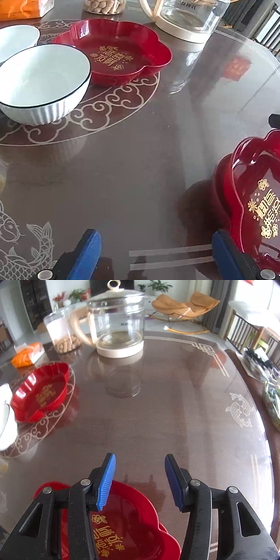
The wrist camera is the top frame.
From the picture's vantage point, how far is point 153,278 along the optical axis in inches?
6.56

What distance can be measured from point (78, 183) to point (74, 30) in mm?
257

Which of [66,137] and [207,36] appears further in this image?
[207,36]

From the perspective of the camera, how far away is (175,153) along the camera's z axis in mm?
254

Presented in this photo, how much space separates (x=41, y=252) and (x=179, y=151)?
0.634ft

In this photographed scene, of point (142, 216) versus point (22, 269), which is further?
point (142, 216)

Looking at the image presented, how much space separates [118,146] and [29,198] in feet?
0.375

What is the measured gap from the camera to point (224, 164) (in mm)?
201

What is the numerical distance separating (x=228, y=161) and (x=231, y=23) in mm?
2655

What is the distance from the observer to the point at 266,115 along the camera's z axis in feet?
1.205

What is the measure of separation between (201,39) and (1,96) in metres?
0.437

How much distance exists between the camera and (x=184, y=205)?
0.218 m

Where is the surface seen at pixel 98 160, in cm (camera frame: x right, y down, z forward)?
(-4.6, 2.2, 22.6)

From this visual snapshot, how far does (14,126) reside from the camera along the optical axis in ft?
0.739

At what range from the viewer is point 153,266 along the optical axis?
17.4cm

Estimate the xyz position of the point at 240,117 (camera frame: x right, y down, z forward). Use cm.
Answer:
(17.1, -4.4, 33.3)

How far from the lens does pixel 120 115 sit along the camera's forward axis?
269 mm

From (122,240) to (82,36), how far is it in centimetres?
32.5

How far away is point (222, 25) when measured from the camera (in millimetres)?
1992

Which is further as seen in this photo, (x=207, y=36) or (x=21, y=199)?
(x=207, y=36)

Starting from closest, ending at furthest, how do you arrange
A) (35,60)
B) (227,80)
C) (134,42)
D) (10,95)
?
(10,95) → (35,60) → (134,42) → (227,80)

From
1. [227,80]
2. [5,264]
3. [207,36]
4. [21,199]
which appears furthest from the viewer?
[207,36]

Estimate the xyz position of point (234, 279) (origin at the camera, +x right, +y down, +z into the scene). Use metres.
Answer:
(0.041, 0.059, 0.069)
